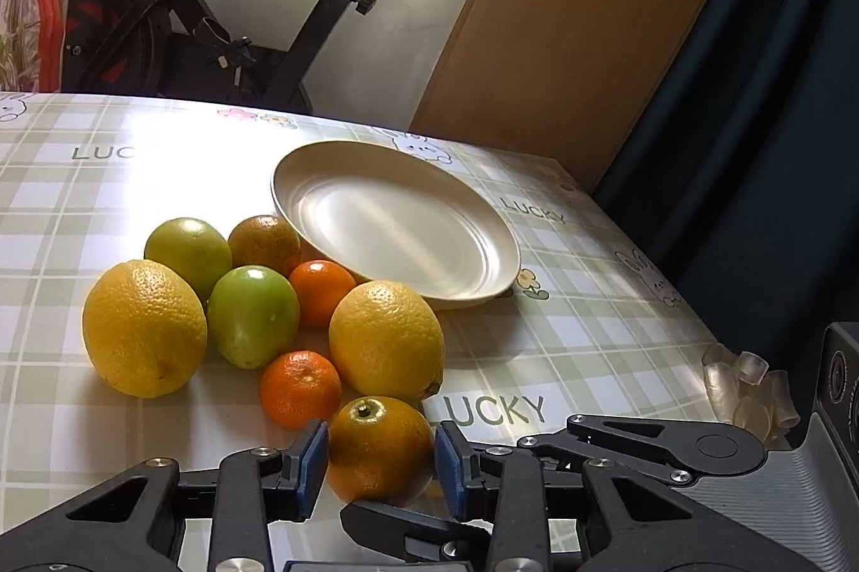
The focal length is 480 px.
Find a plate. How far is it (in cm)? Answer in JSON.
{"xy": [383, 212], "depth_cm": 36.0}
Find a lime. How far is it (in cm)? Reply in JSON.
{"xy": [253, 315], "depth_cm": 20.4}
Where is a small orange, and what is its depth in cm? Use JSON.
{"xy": [298, 387], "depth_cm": 19.8}
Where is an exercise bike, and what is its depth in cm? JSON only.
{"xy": [122, 47], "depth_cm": 87.9}
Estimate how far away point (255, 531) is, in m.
0.072
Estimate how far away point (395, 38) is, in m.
1.162
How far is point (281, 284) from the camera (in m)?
0.218
